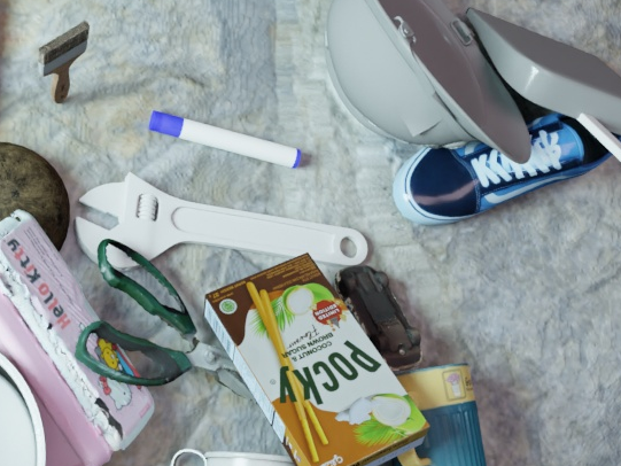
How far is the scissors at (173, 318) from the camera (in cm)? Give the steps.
Edge pixels: (75, 357), (252, 396)
True size across the line of sight: about 15.3 cm
Apparent size = sqrt((252 - 75)^2 + (396 - 357)^2) = 181 px
Focal length: about 1050 px
Depth = focal length * true size / apparent size = 1050 * 15.3 / 181 = 88.8 cm
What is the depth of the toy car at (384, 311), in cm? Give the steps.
Edge pixels: (352, 266), (416, 365)
True size across the line of sight: about 10.6 cm
Apparent size = sqrt((416 - 352)^2 + (365 - 266)^2) = 118 px
Depth = focal length * true size / apparent size = 1050 * 10.6 / 118 = 94.3 cm
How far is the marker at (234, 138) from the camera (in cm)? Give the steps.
Edge pixels: (149, 119), (302, 160)
True size across the line of sight: about 14.5 cm
Apparent size = sqrt((302 - 149)^2 + (160 - 119)^2) = 158 px
Depth = focal length * true size / apparent size = 1050 * 14.5 / 158 = 96.4 cm
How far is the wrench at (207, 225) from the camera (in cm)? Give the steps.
Edge pixels: (75, 228), (366, 237)
True size across the line of sight: about 26.1 cm
Apparent size = sqrt((366 - 75)^2 + (237 - 228)^2) = 291 px
Depth = focal length * true size / apparent size = 1050 * 26.1 / 291 = 94.2 cm
